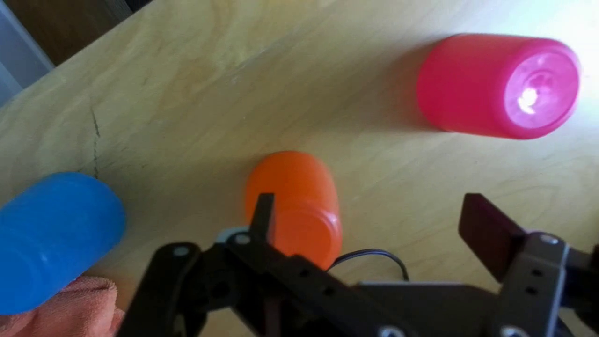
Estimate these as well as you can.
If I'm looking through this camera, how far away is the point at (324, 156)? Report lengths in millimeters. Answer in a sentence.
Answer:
From the lens, the point at (324, 156) is about 282 millimeters away.
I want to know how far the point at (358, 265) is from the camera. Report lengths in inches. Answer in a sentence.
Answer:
Looking through the camera, the point at (358, 265) is about 12.4 inches away.
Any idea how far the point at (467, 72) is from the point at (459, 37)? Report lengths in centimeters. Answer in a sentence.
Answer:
From the point at (467, 72) to the point at (459, 37) it is 5.4 centimeters.
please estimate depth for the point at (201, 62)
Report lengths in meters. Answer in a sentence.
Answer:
Seen from the camera, the point at (201, 62) lies at a depth of 0.252 meters.
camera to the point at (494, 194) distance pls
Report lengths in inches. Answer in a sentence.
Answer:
Relative to the camera, the point at (494, 194) sits at a depth of 12.0 inches.
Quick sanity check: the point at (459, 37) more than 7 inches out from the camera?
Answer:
yes
